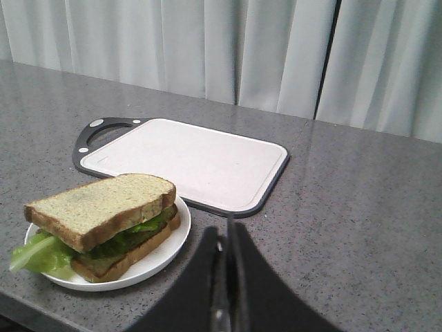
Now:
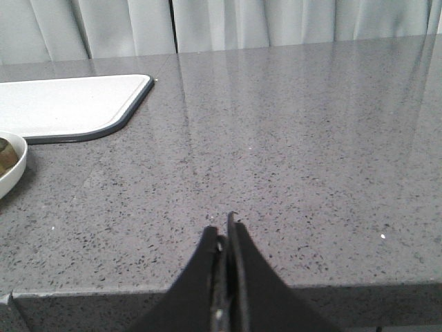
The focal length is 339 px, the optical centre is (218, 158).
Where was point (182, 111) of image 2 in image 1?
[312, 208]
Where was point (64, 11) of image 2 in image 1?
[228, 63]
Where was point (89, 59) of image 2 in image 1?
[235, 105]
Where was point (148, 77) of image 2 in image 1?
[285, 152]
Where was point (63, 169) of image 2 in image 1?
hidden
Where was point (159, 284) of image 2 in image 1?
out of view
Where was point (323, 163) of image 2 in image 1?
out of view
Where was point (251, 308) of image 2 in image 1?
on the gripper
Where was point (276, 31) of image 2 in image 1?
[423, 124]
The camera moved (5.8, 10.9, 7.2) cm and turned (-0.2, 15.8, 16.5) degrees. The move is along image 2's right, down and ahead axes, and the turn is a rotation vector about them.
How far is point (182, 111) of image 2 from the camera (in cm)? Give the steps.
Same point in image 1: (312, 208)
Lens distortion: small
Corrected for the turn = (312, 208) rotated by (0.2, -15.8, -16.5) degrees = (227, 190)
Parallax in y = 190 - 111 = 79 px
Pixels from centre = 190 - 158 = 32 px
Depth = (focal length * move down - pixels from centre * move ahead) / parallax = (339 * 10.9 - 32 * 7.2) / 79 = (3695.1 - 230.4) / 79 = 3464.7 / 79 = 43.9 cm
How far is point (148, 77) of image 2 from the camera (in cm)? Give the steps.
Same point in image 1: (285, 152)
Lens distortion: small
Corrected for the turn = (285, 152) rotated by (0.2, -15.8, -16.5) degrees = (187, 146)
Parallax in y = 146 - 77 = 69 px
Pixels from centre = 146 - 158 = -12 px
Depth = (focal length * move down - pixels from centre * move ahead) / parallax = (339 * 10.9 - (-12) * 7.2) / 69 = (3695.1 - (-86.4)) / 69 = 3781.5 / 69 = 54.8 cm
